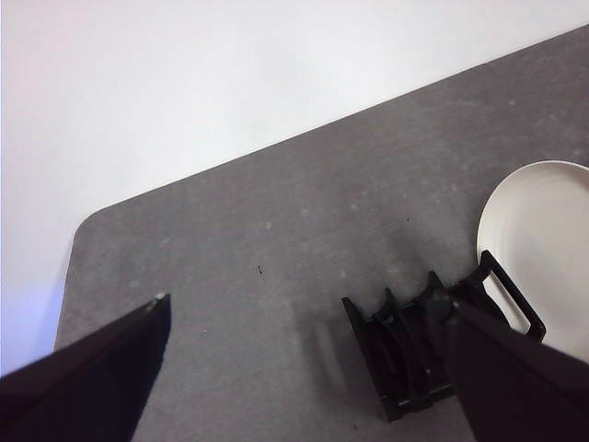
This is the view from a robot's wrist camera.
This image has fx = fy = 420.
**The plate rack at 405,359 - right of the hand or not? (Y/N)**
Y

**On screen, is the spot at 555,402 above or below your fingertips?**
The spot at 555,402 appears below the fingertips in the photo.

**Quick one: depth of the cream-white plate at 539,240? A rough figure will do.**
The camera sees the cream-white plate at 539,240 at a depth of 18 inches.

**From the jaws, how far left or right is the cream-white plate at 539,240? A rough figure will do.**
For the fingers to line up with the cream-white plate at 539,240, the hand should shift 10 inches to the right.

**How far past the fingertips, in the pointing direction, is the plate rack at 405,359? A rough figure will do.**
The forward offset of the plate rack at 405,359 from the gripper's fingertips along the gripper's pointing direction is 11 inches.

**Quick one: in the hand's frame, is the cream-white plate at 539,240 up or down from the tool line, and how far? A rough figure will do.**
For the arm to point straight at the cream-white plate at 539,240, its up/down shift in the tool frame is 4 inches down.

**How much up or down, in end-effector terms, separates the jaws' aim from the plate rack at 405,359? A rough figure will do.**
For the arm to point straight at the plate rack at 405,359, its up/down shift in the gripper's own frame is 9 inches down.

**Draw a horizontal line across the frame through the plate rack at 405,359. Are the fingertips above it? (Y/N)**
Y.

